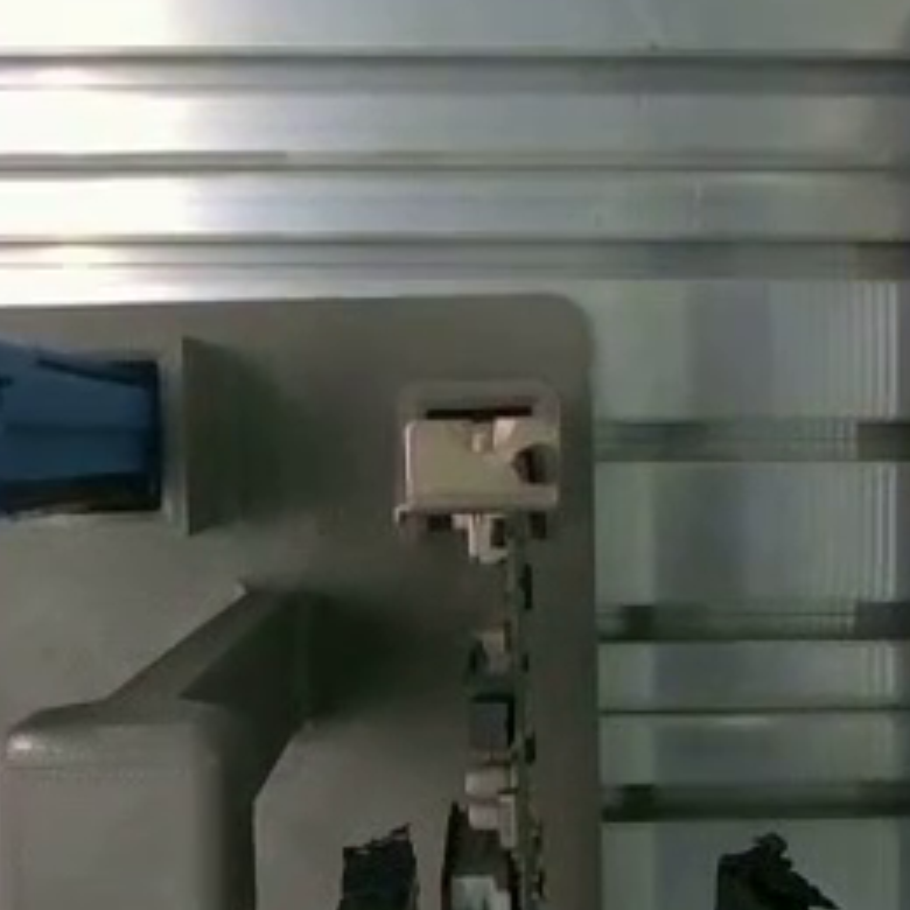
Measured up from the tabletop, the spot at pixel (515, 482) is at 5.0 in.
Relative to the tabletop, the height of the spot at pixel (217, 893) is 5.8 in.
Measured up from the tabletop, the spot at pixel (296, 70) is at 0.0 in.
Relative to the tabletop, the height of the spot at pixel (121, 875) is 5.8 in.
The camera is 11.8 in above the tabletop.
